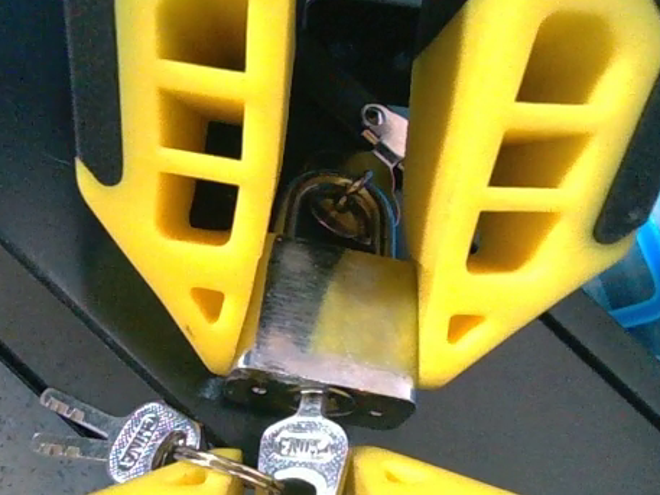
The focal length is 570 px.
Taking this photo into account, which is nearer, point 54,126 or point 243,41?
point 243,41

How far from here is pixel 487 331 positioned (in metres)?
0.084

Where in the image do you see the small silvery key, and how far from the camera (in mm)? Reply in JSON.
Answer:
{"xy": [298, 468], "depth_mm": 82}

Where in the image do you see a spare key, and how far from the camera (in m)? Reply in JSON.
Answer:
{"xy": [132, 439], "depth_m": 0.088}

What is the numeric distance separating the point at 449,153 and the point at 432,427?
64 mm

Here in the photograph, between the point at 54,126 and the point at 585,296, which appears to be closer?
the point at 54,126

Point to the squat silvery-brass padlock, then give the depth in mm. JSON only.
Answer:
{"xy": [327, 323], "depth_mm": 85}

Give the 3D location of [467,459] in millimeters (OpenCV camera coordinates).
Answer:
(28, 43, 116)

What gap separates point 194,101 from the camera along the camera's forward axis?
0.224 ft

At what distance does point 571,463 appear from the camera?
0.411 feet

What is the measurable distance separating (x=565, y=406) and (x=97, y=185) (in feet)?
0.364

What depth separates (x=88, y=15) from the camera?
0.061 m

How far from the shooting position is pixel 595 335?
13.7 cm

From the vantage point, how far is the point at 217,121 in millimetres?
74

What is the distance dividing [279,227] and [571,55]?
0.176 ft

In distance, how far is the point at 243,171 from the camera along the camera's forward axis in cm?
7.0

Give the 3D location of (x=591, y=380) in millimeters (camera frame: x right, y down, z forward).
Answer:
(61, 31, 136)

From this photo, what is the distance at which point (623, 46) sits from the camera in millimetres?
65

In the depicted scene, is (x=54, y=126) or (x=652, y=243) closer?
(x=54, y=126)

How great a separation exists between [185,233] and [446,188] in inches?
1.40
